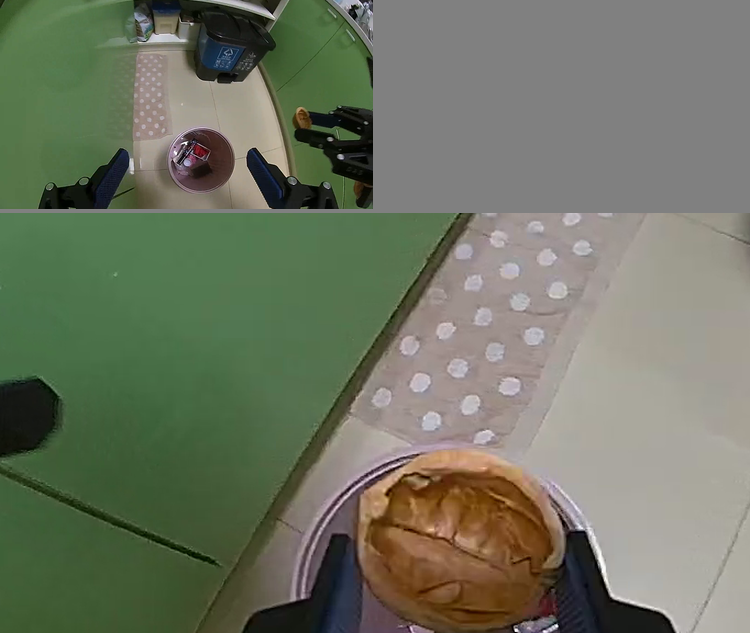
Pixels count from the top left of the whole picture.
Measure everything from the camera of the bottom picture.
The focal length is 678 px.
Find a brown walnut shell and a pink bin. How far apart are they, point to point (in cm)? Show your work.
Brown walnut shell: at (459, 540), depth: about 11.9 cm
Pink bin: at (333, 512), depth: about 46.8 cm
Gap in the image plane: about 10.6 cm
Depth gap = 46.8 - 11.9 = 34.9 cm
Total distance = sqrt(gap in the image plane^2 + depth gap^2) = sqrt(10.6^2 + 34.9^2) = 36.5 cm
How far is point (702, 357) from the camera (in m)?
0.770
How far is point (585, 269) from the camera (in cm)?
83.9
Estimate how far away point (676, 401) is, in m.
0.754
